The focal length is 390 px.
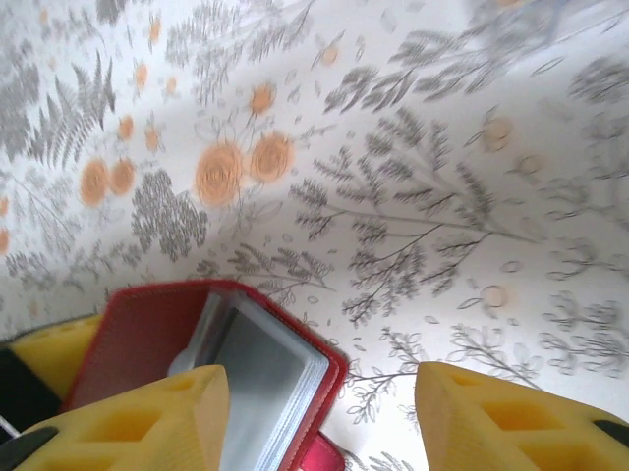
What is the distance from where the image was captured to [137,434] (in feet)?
0.238

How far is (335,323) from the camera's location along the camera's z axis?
0.191m

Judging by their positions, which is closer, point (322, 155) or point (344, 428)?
point (344, 428)

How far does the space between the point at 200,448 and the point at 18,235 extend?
1.389 ft

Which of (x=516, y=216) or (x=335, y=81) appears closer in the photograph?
(x=516, y=216)

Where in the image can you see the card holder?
(266,373)

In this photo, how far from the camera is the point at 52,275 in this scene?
1.124ft

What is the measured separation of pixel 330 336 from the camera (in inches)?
7.56

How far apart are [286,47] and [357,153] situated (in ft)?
0.277

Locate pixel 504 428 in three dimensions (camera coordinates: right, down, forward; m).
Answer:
(0.036, 0.037, 0.073)

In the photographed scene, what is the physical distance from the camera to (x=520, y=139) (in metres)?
0.155

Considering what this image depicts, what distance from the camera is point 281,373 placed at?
0.638 feet

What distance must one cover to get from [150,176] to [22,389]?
156 millimetres

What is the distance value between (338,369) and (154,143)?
20.8 centimetres

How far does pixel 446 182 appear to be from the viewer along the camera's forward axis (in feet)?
0.555

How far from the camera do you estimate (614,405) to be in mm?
132

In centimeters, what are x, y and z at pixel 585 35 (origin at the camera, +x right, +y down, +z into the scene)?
(10.3, -7.7, 14.6)

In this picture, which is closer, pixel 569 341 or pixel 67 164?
pixel 569 341
